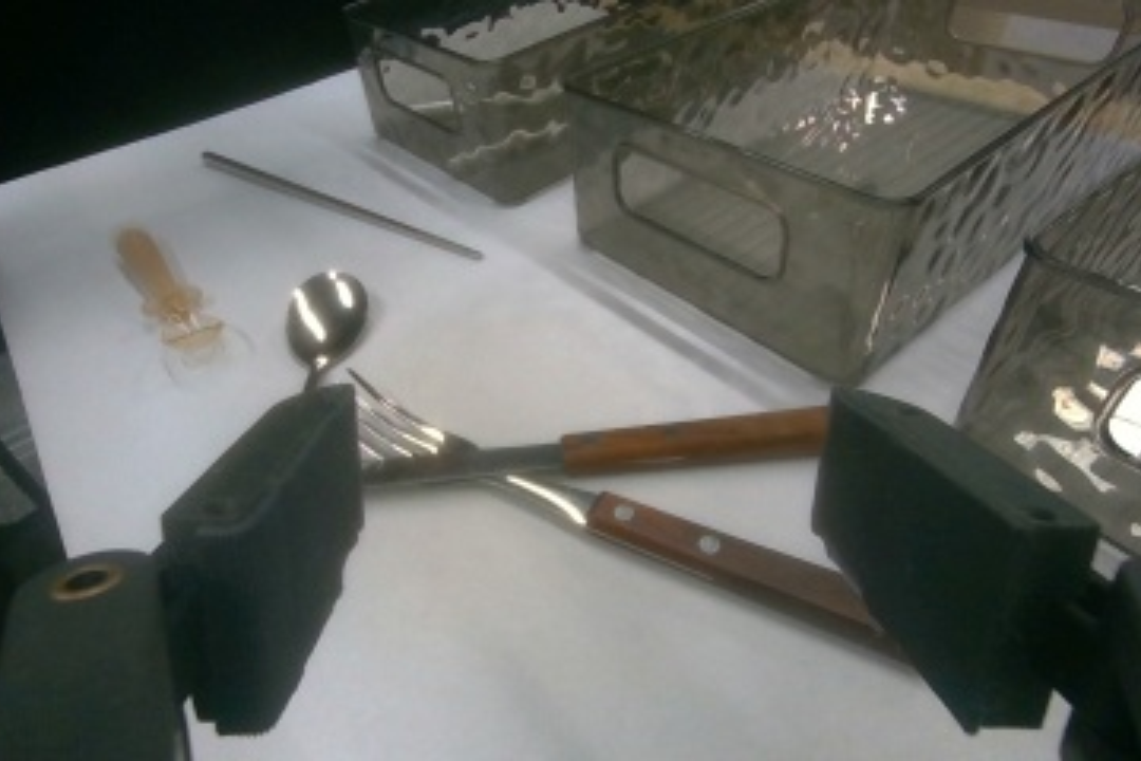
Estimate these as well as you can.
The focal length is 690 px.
### Would denying that the spoon at [328, 309] is to the right of the fork at [730, 562] be a mistake?
no

### Which would a lidar pulse from the camera bounce back from sooner: the fork at [730, 562] or the spoon at [328, 309]?
the fork

### If I want a cropped picture showing the knife at [784, 432] without the spoon at [328, 309], should I cut from the right or left side?
left

### After applying np.flipud to the image, which would appear higher, the knife at [784, 432] or the fork at [730, 562]?
the fork

